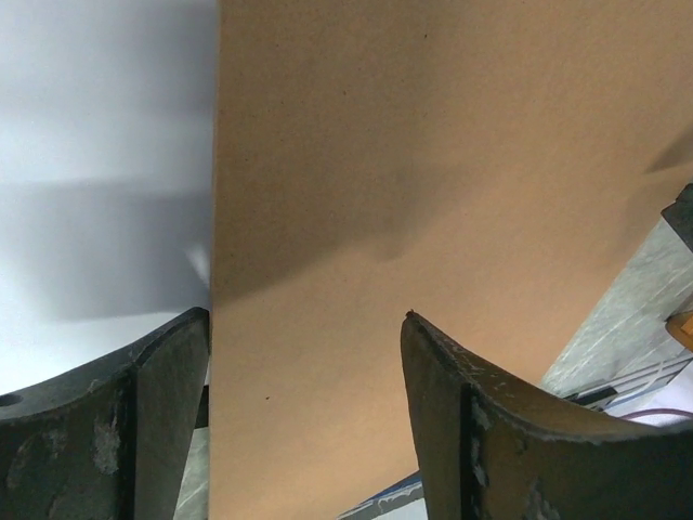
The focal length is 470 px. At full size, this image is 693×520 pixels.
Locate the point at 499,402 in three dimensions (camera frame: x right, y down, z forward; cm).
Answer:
(2.5, 2.3, 7.8)

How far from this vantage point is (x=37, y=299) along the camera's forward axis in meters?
0.14

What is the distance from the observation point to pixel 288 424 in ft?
0.78

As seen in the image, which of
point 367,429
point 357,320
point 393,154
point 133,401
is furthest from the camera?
point 367,429

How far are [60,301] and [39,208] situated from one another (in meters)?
0.04

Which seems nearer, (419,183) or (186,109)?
(186,109)

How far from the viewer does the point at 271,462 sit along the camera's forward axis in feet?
0.85

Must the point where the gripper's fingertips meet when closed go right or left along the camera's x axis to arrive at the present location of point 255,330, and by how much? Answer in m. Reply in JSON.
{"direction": "left", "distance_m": 0.020}

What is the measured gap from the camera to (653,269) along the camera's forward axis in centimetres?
37.4

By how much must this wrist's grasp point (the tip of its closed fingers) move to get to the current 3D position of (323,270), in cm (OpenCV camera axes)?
(0.5, -1.5, 2.2)

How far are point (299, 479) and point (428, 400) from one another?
226 millimetres

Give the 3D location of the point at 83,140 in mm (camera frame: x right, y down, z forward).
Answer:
(-70, -32, 120)

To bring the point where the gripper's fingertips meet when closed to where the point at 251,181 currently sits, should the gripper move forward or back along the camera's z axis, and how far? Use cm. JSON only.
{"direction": "back", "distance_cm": 2.0}

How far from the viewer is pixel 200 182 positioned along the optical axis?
14.3 centimetres

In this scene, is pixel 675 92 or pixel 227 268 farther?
pixel 675 92

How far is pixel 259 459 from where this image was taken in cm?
24.8

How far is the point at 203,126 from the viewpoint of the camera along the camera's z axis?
0.432 feet

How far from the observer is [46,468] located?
5.8 cm

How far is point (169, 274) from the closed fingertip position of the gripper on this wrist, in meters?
0.05

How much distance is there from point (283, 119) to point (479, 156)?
0.09m

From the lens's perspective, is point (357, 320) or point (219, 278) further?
point (357, 320)

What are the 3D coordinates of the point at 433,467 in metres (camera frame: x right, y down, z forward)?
(0.019, 0.046, 0.104)

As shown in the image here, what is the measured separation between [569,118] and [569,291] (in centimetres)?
16.4

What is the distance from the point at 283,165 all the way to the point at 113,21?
53 mm

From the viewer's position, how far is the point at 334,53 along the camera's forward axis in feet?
0.39

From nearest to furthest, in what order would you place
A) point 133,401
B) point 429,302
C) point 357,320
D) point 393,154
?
point 133,401
point 393,154
point 357,320
point 429,302

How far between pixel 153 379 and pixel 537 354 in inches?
13.81
